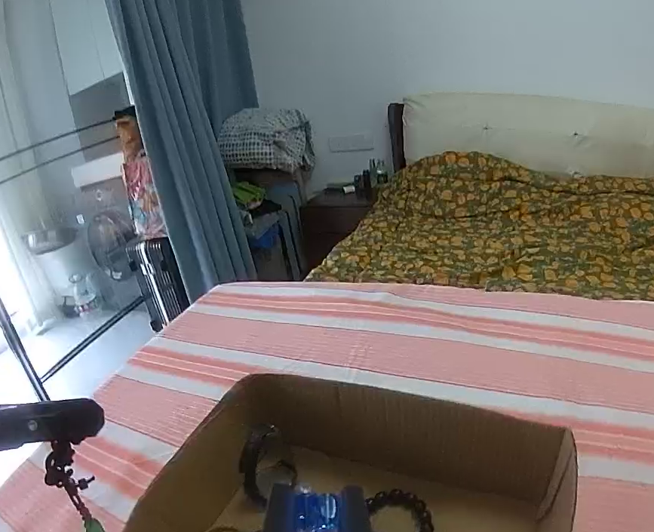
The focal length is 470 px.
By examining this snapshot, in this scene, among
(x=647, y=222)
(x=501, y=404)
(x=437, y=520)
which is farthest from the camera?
(x=647, y=222)

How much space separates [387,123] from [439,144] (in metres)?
0.366

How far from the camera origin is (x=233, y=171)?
7.972ft

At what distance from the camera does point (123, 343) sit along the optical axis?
2261 millimetres

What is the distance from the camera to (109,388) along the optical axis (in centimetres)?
60.2

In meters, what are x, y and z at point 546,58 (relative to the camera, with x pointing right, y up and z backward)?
(1.075, 1.104, -1.989)

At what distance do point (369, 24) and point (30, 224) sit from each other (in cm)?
249.7

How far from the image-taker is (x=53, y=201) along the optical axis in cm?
285.4

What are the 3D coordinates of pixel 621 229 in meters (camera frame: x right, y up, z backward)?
(1.207, 0.218, -1.646)

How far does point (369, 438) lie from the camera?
0.388 meters

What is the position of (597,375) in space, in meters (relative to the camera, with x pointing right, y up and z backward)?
(0.325, -0.113, -0.478)

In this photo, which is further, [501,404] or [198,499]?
[501,404]

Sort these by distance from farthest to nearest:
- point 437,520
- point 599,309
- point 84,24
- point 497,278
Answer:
point 84,24 > point 497,278 > point 599,309 > point 437,520

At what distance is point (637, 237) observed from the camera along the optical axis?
62.85 inches

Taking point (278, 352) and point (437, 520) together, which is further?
point (278, 352)

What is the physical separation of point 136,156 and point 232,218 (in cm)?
54.1

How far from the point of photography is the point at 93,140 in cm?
261.7

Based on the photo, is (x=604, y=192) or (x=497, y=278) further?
(x=604, y=192)

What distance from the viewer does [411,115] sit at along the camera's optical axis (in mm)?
2295

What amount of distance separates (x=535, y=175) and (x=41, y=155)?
120.99 inches

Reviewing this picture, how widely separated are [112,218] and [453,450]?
2557 millimetres

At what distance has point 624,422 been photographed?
0.399m

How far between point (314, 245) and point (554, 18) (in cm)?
184.4
